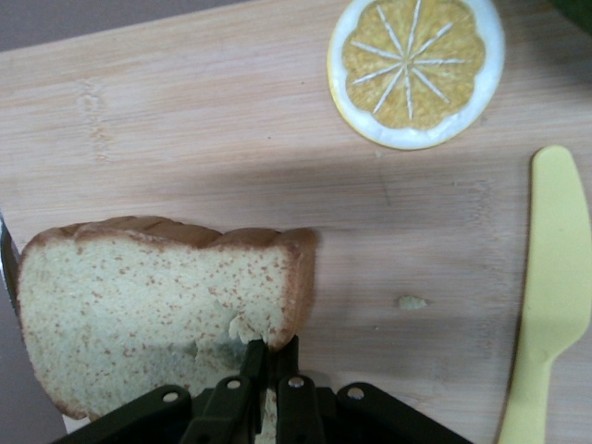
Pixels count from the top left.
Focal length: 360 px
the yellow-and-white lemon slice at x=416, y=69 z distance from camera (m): 0.123
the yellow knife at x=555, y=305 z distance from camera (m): 0.133
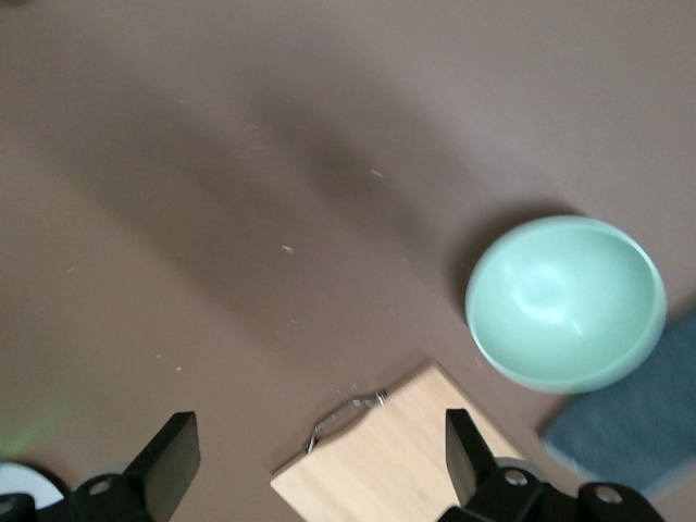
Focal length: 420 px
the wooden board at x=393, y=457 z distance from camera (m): 0.429
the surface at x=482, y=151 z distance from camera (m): 0.337
